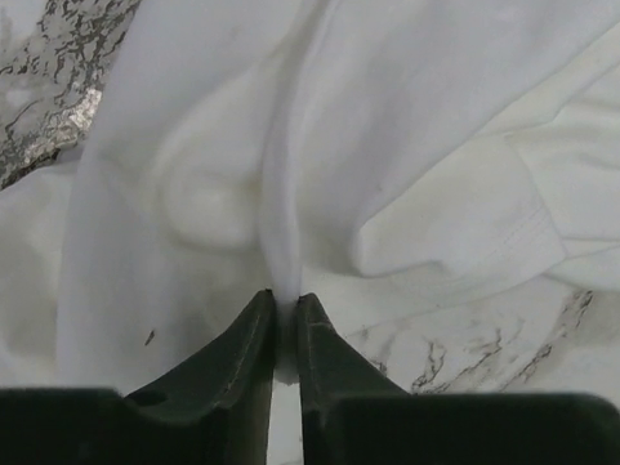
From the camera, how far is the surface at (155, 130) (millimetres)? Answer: around 141 millimetres
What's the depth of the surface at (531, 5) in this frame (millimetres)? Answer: around 130 millimetres
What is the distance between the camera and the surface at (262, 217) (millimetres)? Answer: around 152 millimetres
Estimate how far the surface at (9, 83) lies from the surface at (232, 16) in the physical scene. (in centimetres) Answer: around 7.6 centimetres
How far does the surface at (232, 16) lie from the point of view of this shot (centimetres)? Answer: around 13.2 centimetres
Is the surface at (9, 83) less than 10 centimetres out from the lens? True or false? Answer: false
